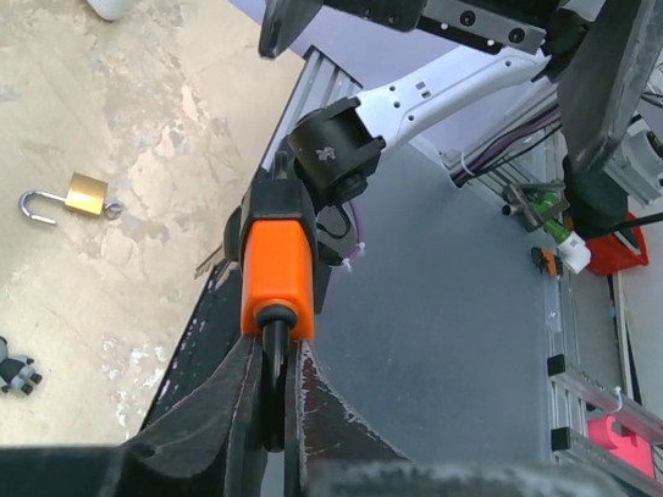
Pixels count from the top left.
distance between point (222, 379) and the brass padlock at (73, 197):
41.1 cm.
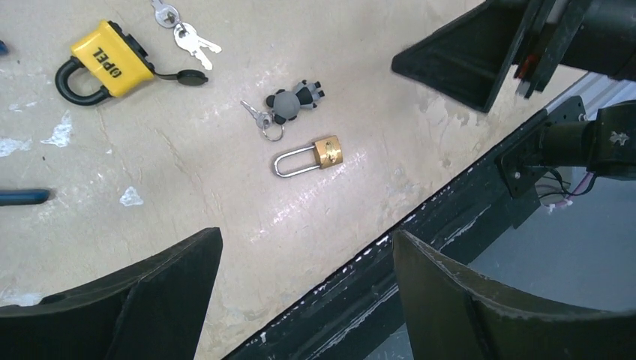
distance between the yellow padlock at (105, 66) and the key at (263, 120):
13.1 cm.
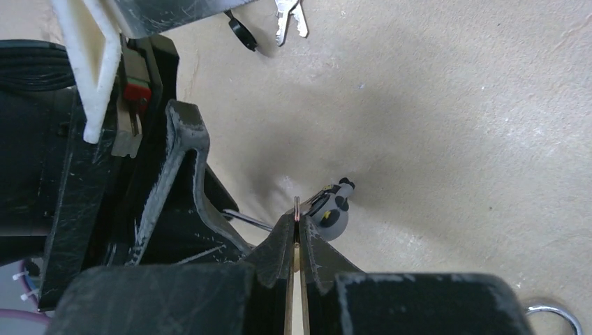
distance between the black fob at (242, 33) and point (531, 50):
16.0 cm.
